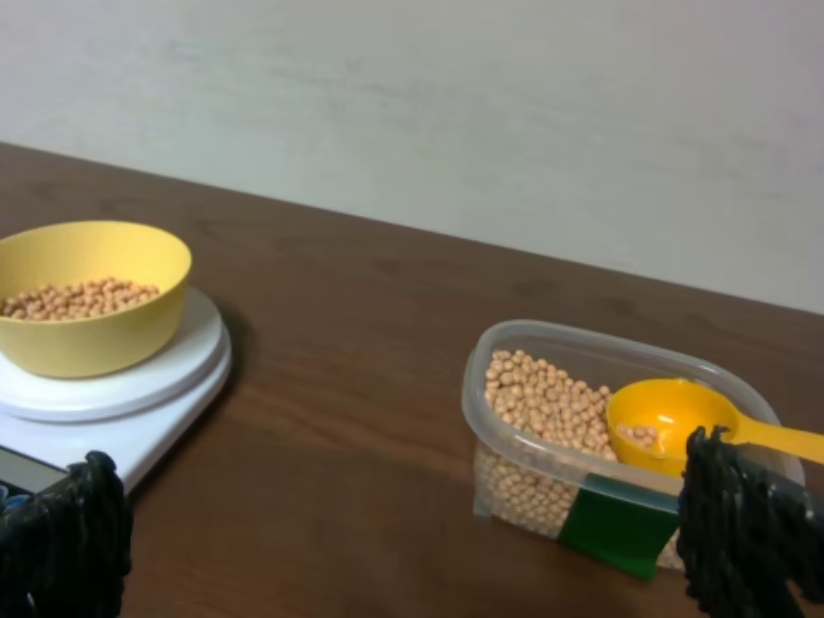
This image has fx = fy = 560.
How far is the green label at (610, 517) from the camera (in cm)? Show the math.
True span ≈ 4.5 cm
Endpoints: (576, 503), (666, 540)
Apparent span = √((666 - 576)² + (540 - 503)²) = 97 px
Distance from the camera = focal length × true span / apparent span = 560 × 4.5 / 97 = 26.0 cm
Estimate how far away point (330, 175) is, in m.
0.623
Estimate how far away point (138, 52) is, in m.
0.603
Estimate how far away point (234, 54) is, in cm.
58.0
